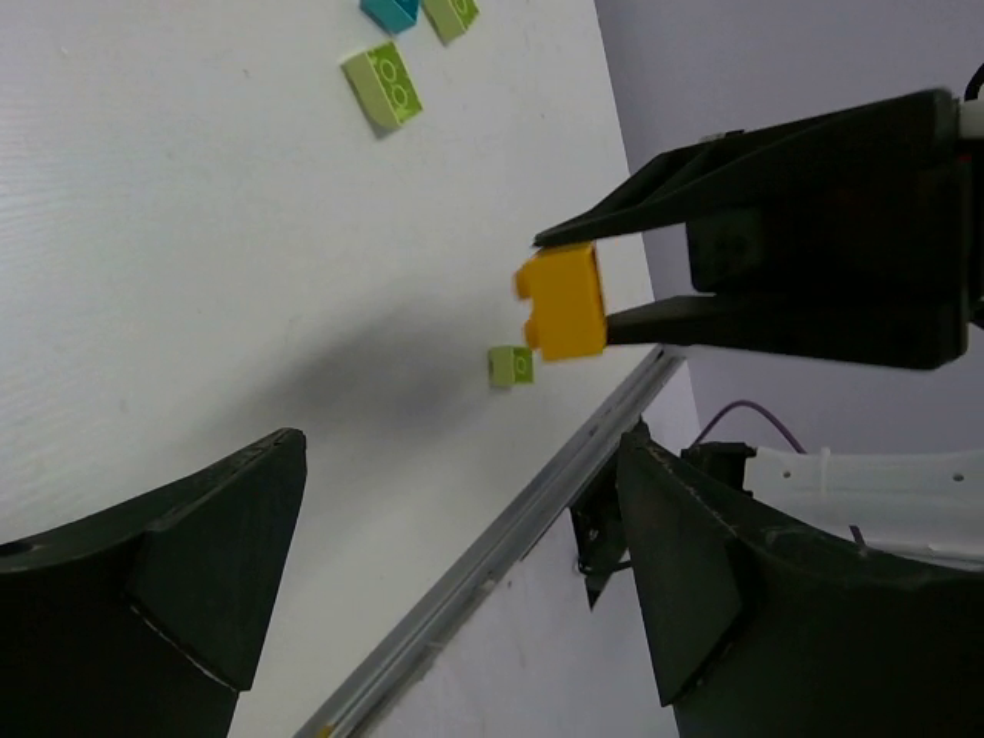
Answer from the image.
Q: From the camera's view, compared with the green lego at x=377, y=73, is the orange lego at x=561, y=283 right or left?
A: right
Q: Should the orange lego at x=561, y=283 go down or up in the frame in order to reach the green lego at x=377, y=73?
A: up
Q: For the green lego at x=377, y=73 to reach the orange lego at x=561, y=283, which depth direction relative to the camera is needed: farther or closer?
A: closer
